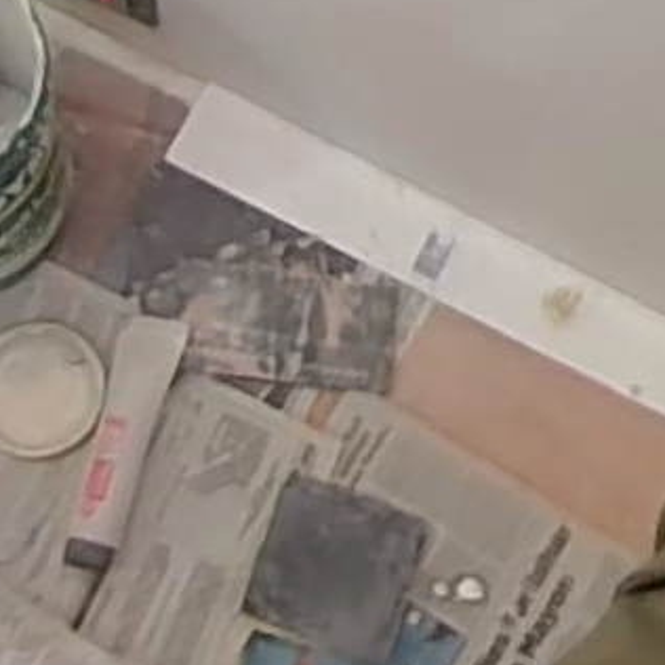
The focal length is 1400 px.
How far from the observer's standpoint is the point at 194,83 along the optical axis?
100.0 centimetres

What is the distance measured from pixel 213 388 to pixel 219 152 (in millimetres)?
174

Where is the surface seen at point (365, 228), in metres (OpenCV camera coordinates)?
(0.023, -0.074, 0.993)

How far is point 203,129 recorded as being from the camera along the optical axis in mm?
999

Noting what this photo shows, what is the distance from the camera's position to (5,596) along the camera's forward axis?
0.906m

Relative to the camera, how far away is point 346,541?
94.0 cm

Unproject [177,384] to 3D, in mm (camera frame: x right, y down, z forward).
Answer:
(-105, 35, 942)

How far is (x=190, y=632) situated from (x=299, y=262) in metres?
0.263

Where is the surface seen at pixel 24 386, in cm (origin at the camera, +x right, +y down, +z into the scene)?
(-21.0, 3.7, 94.1)

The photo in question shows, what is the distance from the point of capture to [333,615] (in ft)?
3.020

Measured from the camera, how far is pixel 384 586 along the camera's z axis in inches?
36.81

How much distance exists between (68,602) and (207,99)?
0.366 metres

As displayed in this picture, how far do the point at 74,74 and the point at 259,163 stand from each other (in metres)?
0.151

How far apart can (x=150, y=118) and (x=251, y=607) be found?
0.353m

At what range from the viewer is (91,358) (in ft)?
3.126

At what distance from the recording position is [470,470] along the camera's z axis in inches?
38.09

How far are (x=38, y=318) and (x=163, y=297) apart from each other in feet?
0.286

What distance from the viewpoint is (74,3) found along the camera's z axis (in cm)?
97.5
